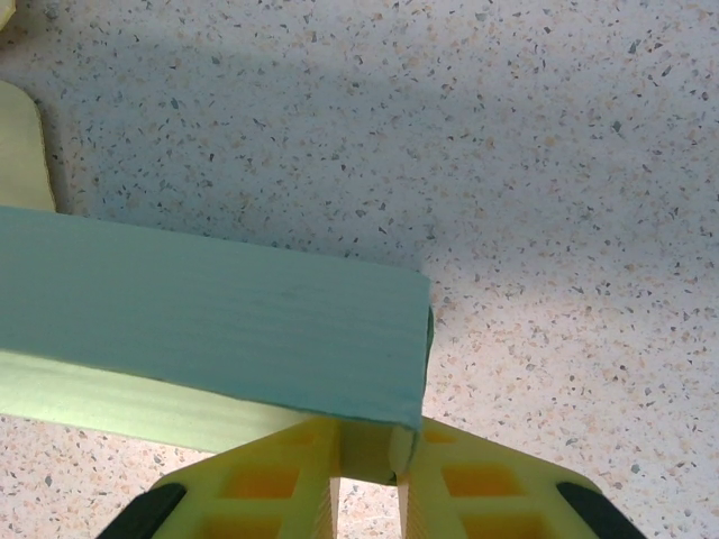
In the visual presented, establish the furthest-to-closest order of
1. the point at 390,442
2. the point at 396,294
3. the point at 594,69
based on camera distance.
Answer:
the point at 594,69 > the point at 396,294 > the point at 390,442

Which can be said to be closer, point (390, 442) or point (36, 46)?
point (390, 442)

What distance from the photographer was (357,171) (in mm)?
190

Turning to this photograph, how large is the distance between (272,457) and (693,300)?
18.7 cm

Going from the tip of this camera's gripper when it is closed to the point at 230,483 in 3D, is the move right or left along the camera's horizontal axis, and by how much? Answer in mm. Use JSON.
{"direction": "left", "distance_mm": 21}

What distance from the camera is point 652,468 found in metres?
0.18

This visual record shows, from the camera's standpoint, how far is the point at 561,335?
0.609ft

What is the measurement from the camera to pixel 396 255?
0.624ft

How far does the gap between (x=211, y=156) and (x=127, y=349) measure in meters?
0.13

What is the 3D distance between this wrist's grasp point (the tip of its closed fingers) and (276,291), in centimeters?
4.0

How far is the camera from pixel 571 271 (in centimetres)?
18.3

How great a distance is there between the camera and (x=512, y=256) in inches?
7.31

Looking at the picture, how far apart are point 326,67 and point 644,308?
0.552 ft

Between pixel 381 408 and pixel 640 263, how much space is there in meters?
0.15

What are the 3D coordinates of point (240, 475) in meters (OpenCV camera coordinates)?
(-0.019, 0.032, 0.070)

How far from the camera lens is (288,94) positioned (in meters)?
0.19

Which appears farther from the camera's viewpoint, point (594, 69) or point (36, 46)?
point (36, 46)

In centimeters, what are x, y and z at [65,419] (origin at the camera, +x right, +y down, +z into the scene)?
(-6.7, 3.3, 9.9)

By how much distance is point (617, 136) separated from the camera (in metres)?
0.18

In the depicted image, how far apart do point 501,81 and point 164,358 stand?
167mm

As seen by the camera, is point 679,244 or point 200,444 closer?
point 200,444

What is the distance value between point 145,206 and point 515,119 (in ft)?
0.55

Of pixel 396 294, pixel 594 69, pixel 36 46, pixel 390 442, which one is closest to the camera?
pixel 390 442

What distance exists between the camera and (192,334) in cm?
9.4

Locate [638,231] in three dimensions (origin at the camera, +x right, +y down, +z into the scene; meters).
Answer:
(0.114, -0.017, 0.180)

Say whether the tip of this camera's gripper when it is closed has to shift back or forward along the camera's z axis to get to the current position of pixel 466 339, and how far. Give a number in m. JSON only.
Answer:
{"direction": "forward", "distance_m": 0.097}

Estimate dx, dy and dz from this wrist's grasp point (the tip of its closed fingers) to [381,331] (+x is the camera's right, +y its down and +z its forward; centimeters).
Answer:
(0.3, -2.2, 0.4)
